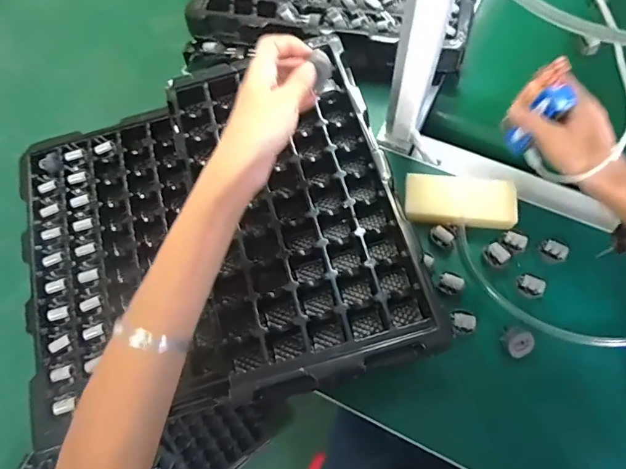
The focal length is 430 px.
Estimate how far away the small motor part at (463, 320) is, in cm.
44.0
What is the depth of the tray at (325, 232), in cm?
43.3
